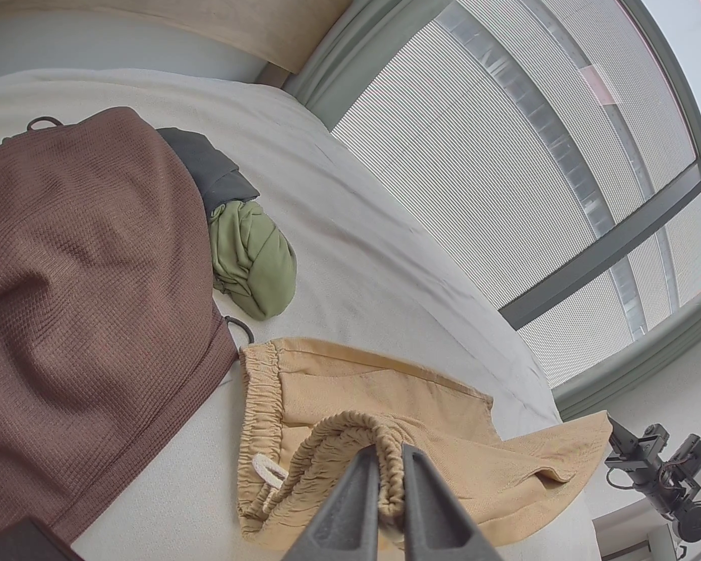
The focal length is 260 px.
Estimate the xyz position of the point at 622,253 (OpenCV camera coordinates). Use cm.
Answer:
(138.9, -19.4, 92.2)

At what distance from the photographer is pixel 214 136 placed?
0.385 meters

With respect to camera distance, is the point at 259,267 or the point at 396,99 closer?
the point at 259,267

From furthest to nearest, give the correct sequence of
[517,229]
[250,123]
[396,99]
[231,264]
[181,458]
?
[517,229] → [396,99] → [250,123] → [231,264] → [181,458]

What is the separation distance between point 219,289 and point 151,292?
3.64 inches

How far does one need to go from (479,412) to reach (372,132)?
1.130 m

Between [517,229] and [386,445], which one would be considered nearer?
[386,445]

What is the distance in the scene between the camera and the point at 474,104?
0.938 m

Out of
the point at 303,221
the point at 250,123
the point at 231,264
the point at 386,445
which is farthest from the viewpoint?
the point at 250,123

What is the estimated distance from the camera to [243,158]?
0.406 metres

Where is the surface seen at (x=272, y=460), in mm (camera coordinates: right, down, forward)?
(-55, 115, 144)

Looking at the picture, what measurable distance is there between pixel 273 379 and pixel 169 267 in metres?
0.116

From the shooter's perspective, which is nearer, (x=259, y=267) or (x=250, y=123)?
(x=259, y=267)

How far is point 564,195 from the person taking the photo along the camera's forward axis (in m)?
1.014

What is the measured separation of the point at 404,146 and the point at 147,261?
45.46 inches

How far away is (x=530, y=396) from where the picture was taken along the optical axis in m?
0.727

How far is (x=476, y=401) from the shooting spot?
16.25 inches

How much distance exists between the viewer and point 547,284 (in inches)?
47.70

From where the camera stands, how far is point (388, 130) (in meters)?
1.066

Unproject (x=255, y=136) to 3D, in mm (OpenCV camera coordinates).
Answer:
(-194, -289, 490)

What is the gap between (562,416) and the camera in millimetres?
1303

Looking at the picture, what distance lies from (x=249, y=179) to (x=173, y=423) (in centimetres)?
34.4

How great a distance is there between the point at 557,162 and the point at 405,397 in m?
1.320
